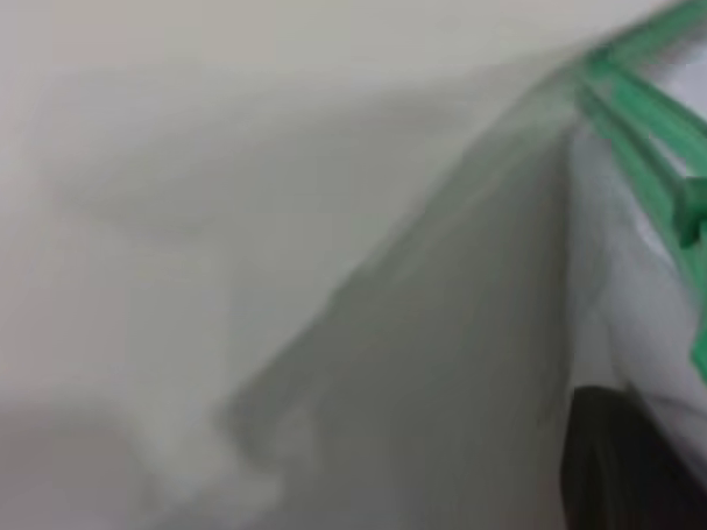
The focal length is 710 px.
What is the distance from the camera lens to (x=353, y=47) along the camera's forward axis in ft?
0.621

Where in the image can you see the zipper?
(642,119)

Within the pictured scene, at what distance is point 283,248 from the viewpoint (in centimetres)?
16.1

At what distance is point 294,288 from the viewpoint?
162 mm

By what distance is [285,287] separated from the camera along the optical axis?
16.1 centimetres

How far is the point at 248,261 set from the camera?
0.507 ft

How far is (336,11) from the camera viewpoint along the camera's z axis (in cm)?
19.0
